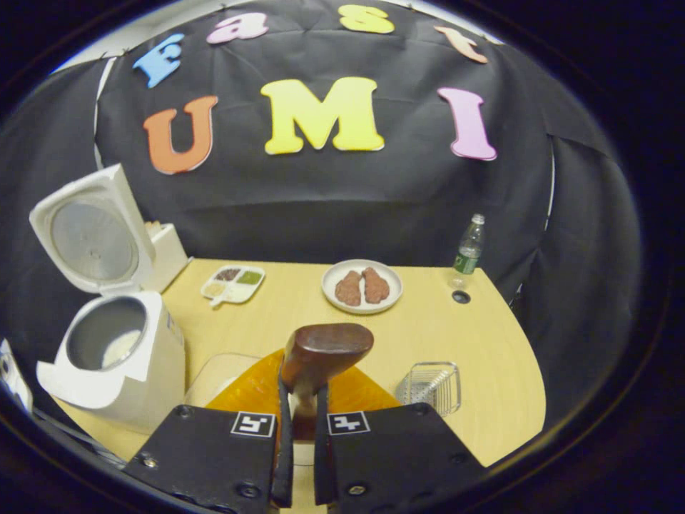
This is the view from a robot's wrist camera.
- Which of the spot at (449,368) or the spot at (344,385) is the shorter distance from the camera?
- The spot at (344,385).
- What's the camera's distance to the spot at (388,380)?
- 34.0 centimetres.
- Which sits further from the lens, the spot at (154,255) or the spot at (442,218)?
- The spot at (442,218).
- For this photo, is the spot at (396,130) or the chopstick holder at (429,385) closer to the camera?
- The chopstick holder at (429,385).
- Guess how far the spot at (429,118) is from the lens.
- 57.3 centimetres.
- Based on this photo, what's the distance between the chopstick holder at (429,385) and the spot at (442,218)?
- 59.0 centimetres.
